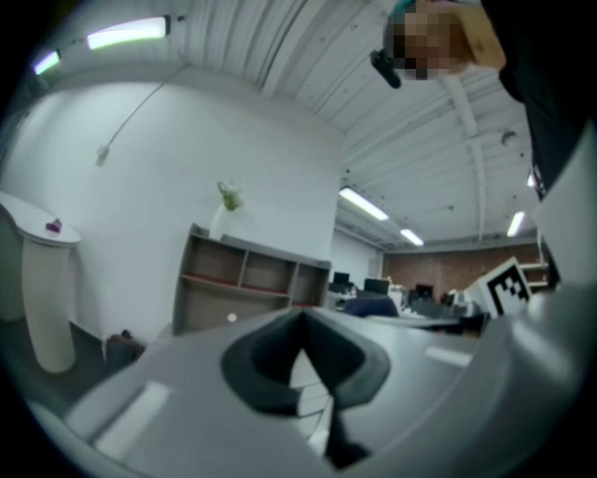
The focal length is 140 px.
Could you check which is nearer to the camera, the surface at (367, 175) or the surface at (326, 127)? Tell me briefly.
Should be the surface at (326, 127).
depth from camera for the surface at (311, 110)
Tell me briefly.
124cm.
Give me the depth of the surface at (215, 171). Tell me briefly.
78cm, roughly.
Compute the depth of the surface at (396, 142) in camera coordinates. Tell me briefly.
Roughly 134cm.
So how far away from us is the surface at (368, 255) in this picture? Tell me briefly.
Roughly 545cm.
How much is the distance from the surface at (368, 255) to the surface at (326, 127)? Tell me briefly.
Roughly 523cm.
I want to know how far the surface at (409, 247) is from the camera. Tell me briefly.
I'd estimate 461cm.
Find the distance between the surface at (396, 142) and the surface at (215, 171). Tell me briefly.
Close to 199cm.
